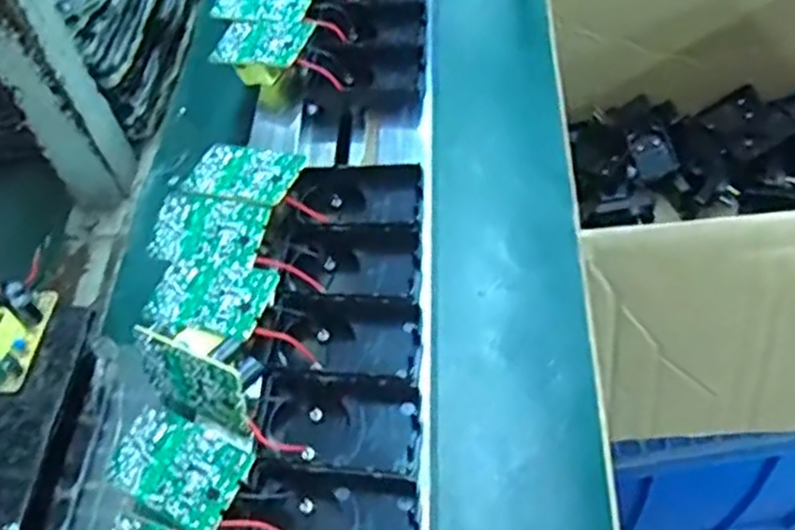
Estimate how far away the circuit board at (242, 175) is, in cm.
39.2
